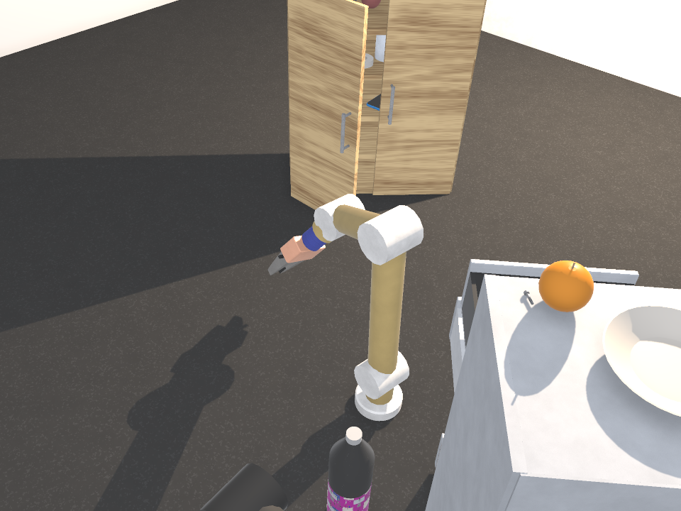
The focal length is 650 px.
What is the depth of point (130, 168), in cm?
236.6
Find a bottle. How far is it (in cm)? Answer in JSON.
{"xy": [350, 473], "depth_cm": 122.5}
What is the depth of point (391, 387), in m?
1.538
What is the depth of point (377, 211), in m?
2.232
